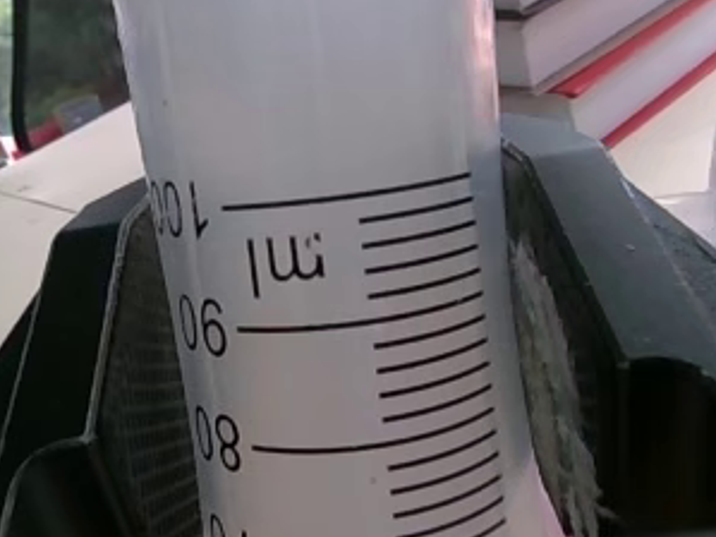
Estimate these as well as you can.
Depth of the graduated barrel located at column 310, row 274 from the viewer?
About 8.2cm.
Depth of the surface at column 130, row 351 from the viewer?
About 7.5cm.
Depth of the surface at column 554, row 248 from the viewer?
About 7.8cm.
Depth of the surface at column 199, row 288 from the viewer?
About 8.4cm.
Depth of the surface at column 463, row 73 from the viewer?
About 8.5cm.
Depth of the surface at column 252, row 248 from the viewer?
About 8.2cm.
